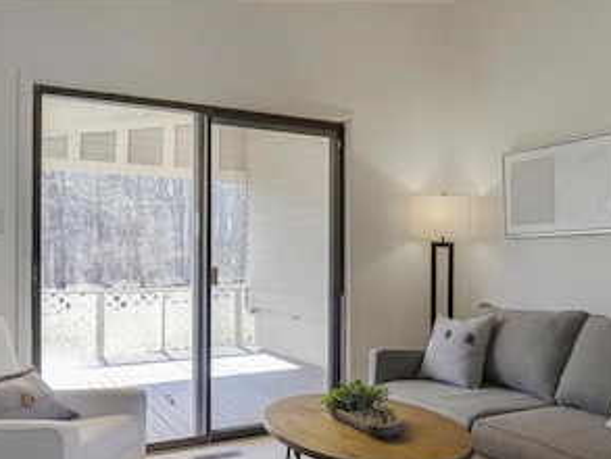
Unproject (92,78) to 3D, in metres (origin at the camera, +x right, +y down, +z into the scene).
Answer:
(-1.13, -0.81, 3.89)

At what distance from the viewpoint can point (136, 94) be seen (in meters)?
4.00

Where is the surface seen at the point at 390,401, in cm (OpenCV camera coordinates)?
(42, 85, 304)

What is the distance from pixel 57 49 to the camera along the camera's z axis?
12.6ft

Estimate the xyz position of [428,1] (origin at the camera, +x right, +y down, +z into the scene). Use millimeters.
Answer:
(912, -1634, 4668)

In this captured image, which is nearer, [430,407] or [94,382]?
[430,407]

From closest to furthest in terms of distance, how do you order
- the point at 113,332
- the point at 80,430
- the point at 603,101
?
the point at 80,430
the point at 603,101
the point at 113,332

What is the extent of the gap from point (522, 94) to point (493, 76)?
35 centimetres

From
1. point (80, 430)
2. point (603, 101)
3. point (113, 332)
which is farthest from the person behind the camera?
point (113, 332)

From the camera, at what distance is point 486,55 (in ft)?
14.3

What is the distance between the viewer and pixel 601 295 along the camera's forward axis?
10.8 feet

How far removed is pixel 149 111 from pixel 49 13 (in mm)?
678

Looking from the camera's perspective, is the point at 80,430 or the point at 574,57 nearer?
the point at 80,430

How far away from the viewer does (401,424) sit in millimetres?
2433

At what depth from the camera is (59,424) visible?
2426 millimetres

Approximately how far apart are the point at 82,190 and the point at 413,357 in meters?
2.14

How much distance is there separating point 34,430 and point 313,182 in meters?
2.58

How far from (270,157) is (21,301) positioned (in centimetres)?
170

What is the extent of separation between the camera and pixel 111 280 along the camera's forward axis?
4002mm

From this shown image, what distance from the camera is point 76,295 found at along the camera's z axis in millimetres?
3923

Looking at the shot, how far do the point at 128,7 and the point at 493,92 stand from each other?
7.53 ft

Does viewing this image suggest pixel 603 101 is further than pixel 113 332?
No

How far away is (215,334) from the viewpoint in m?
4.17
